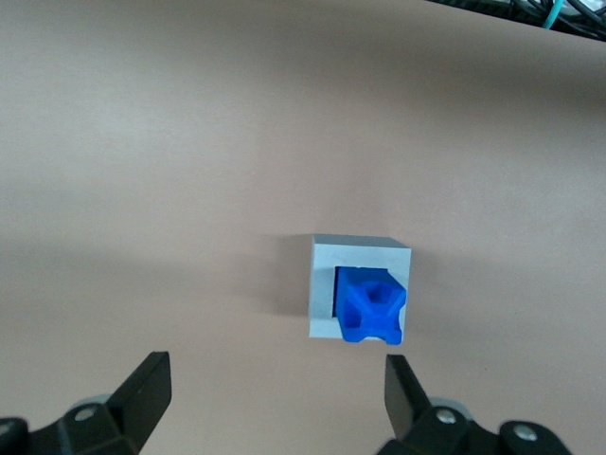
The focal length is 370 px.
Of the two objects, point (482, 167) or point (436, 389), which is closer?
point (482, 167)

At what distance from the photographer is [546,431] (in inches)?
3.49

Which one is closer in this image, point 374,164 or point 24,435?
point 24,435

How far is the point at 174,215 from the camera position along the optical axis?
1.348 ft

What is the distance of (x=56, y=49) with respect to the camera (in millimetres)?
388

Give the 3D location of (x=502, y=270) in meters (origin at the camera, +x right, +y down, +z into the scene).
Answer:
(0.230, 0.050, 0.428)

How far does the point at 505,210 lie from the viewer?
42.1cm

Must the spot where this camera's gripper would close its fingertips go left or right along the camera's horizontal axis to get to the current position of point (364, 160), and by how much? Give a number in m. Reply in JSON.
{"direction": "right", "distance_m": 0.073}

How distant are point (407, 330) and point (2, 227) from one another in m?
0.479

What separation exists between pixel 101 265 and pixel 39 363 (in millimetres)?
142

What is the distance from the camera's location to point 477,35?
400mm

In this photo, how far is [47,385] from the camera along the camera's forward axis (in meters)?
0.428

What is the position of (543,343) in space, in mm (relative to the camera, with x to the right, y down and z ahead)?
(288, 141, 440)

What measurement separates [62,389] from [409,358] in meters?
0.415

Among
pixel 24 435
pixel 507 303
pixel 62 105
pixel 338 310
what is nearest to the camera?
pixel 24 435

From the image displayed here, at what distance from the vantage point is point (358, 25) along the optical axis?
1.296 ft

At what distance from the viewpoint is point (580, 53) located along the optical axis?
0.406m

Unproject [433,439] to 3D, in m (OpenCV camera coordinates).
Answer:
(0.030, 0.050, 0.086)

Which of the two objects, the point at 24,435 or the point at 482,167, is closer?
the point at 24,435

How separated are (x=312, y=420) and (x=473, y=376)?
20.4cm

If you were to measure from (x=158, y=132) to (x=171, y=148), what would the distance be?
0.022 meters

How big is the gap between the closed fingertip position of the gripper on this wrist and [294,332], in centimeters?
28.4

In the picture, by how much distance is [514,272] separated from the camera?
1.408 ft

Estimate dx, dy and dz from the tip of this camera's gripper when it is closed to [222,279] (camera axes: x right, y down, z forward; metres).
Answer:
(-0.089, 0.006, 0.266)

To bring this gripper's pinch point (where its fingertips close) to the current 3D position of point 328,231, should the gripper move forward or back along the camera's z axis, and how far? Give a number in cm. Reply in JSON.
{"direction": "forward", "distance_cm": 26.4}

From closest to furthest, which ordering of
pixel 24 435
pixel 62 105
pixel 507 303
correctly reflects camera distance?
pixel 24 435 < pixel 62 105 < pixel 507 303

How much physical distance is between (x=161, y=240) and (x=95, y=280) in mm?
91
